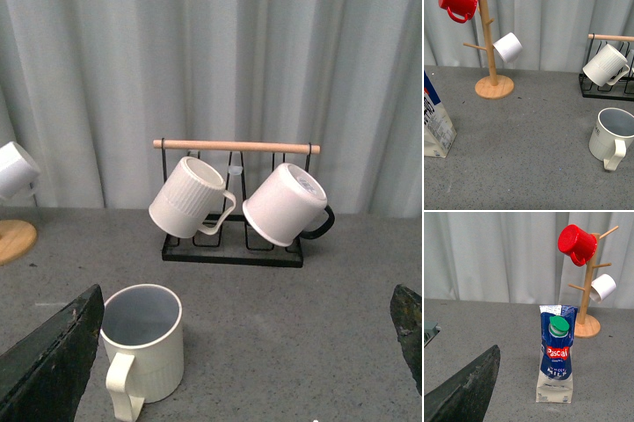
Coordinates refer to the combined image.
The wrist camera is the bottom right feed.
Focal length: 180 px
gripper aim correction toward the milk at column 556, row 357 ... 1 cm left, 12 cm down
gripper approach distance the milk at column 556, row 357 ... 12 cm
